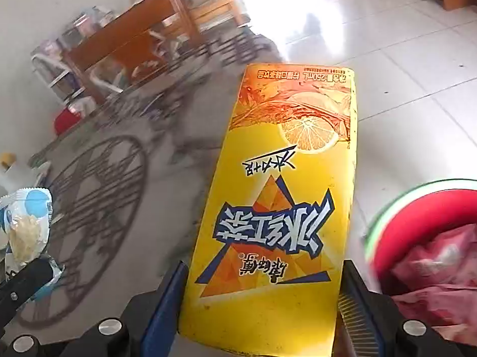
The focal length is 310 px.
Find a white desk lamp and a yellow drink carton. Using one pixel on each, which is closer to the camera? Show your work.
White desk lamp: at (24, 177), depth ≈ 63.3 cm
Yellow drink carton: at (262, 289), depth ≈ 10.2 cm
Comparison: 10.2 < 63.3
Answer: yellow drink carton
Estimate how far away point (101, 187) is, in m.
0.511
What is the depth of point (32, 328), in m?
0.365
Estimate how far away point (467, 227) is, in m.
0.351
